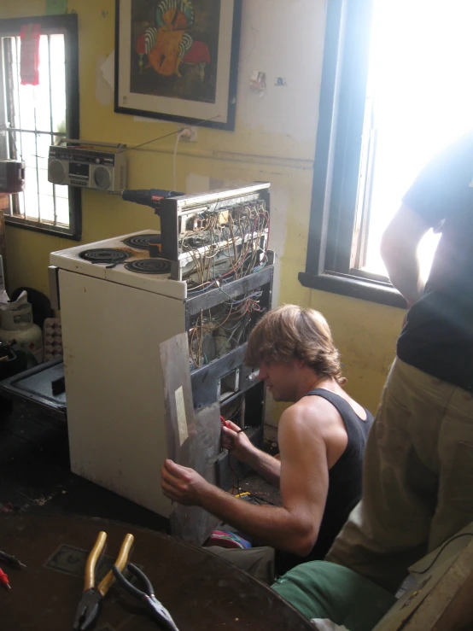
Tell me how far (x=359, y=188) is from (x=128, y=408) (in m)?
1.28

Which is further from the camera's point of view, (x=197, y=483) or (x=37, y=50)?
(x=37, y=50)

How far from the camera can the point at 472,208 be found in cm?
119

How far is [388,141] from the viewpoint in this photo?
2.32 meters

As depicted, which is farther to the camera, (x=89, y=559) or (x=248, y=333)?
(x=248, y=333)

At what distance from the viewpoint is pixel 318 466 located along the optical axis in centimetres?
130

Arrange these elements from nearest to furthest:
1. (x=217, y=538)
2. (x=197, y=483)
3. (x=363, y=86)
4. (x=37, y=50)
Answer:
(x=197, y=483) < (x=217, y=538) < (x=363, y=86) < (x=37, y=50)

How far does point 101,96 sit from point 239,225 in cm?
139

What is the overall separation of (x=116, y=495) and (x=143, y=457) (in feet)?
0.88

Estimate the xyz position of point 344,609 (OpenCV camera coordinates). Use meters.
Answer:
(0.22, 0.59, 1.17)

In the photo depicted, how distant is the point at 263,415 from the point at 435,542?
1.28 meters

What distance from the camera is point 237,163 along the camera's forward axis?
2.60 metres

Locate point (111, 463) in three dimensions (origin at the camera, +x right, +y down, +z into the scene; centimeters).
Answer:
(-49, 58, 228)

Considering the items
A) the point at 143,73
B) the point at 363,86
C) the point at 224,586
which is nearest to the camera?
the point at 224,586

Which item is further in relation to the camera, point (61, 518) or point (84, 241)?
point (84, 241)

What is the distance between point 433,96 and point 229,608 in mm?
1913

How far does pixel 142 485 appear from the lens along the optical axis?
86.7 inches

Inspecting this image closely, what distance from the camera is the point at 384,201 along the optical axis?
240cm

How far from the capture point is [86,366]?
86.9 inches

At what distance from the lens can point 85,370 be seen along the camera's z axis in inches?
87.1

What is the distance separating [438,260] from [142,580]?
87 centimetres

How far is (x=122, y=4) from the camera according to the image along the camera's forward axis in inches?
107

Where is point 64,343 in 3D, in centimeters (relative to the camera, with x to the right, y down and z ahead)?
(-66, 11, 223)
